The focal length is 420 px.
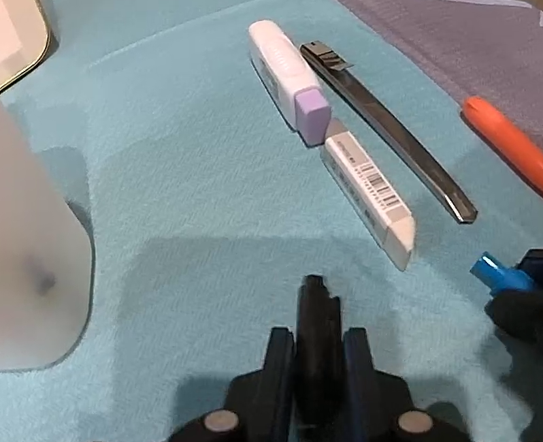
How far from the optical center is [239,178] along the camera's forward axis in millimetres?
169

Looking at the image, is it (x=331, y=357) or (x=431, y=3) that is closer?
(x=331, y=357)

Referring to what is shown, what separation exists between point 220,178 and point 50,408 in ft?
0.364

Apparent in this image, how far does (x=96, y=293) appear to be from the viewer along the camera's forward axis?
0.146 m

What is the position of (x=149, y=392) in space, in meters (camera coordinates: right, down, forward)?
(-0.041, 0.054, 0.123)

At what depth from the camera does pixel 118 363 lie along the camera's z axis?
13.0 cm

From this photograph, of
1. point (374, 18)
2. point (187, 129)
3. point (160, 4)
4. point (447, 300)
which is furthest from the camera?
point (160, 4)

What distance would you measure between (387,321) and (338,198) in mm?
52

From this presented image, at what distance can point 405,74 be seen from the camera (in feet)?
0.654

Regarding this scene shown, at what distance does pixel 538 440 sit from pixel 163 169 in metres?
0.177

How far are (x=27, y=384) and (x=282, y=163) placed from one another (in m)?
0.134

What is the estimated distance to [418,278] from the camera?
137 mm

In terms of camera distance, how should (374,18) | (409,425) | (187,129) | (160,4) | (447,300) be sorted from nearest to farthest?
(409,425) → (447,300) → (187,129) → (374,18) → (160,4)

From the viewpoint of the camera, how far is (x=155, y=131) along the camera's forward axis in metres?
0.191

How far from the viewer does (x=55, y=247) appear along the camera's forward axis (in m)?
0.125

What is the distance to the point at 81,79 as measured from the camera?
22.6cm

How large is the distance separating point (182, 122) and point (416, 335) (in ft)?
0.455

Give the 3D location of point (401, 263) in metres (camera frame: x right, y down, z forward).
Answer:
(0.044, 0.014, 0.135)

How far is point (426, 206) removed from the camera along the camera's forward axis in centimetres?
15.3

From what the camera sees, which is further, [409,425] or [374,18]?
[374,18]

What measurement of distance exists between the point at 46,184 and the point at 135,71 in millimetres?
118

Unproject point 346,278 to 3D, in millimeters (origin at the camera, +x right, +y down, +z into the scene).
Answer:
(25, 19, 139)

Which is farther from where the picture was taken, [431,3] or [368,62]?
[431,3]
